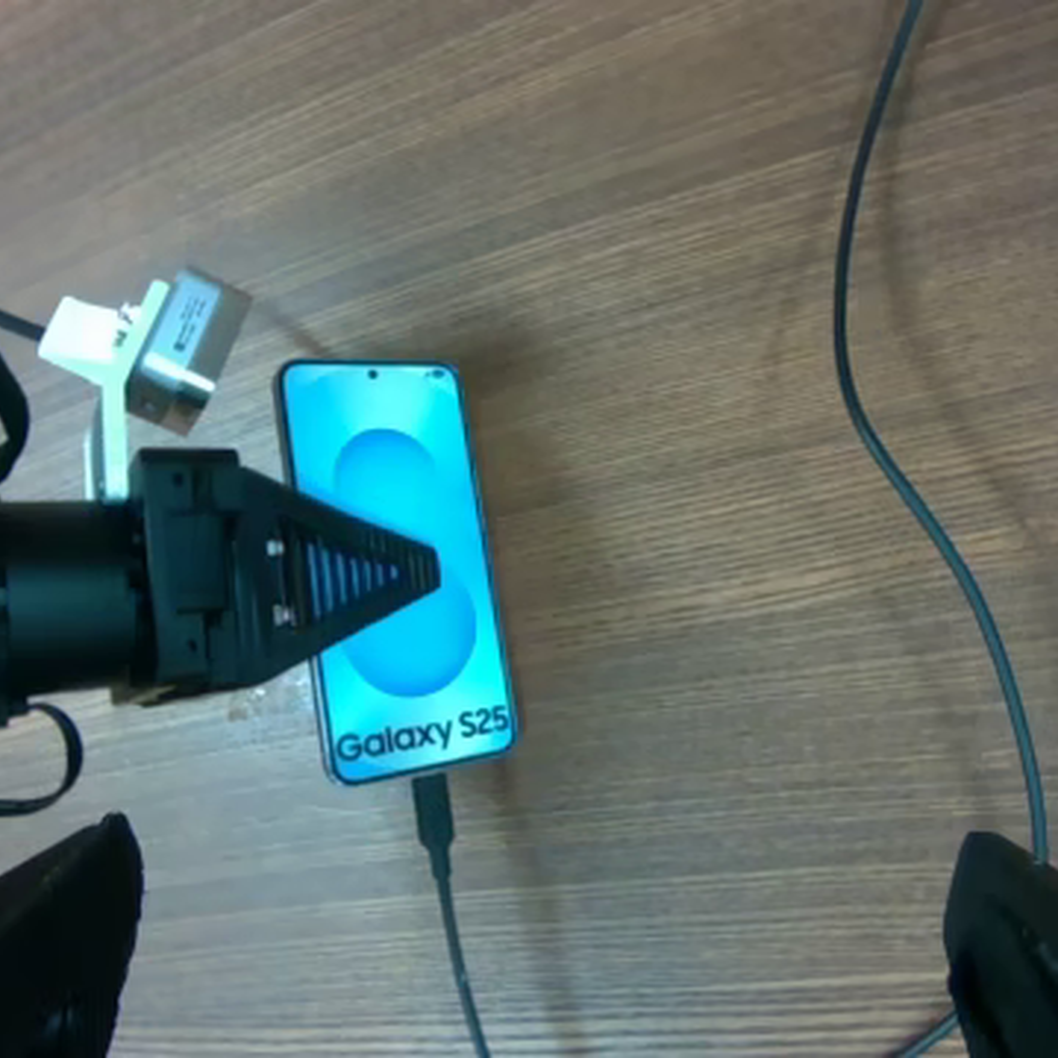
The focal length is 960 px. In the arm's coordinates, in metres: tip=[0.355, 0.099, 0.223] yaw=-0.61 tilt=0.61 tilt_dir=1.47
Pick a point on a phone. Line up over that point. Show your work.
Phone: at (412, 680)
Going straight down, the gripper lands at: (776, 699)
Offset right in the image ≈ -0.113 m
Offset up in the image ≈ 0.005 m
Image right, in the arm's axes = (cos(yaw), sin(yaw)) = (cos(-0.61), sin(-0.61)) = (0.820, -0.573)
Image up, in the arm's axes = (-sin(yaw), cos(yaw)) = (0.573, 0.820)
Move = offset right × image right + offset up × image up = -0.113 × (0.820, -0.573) + 0.005 × (0.573, 0.820) = (-0.090, 0.069) m
Target = tip + move = (0.355, 0.099) + (-0.090, 0.069) = (0.265, 0.168) m
Distance to move = √((-0.090)² + 0.069²) = 0.113 m
Already lined up (within 0.02 m)? 0.113 ≥ 0.02, so no
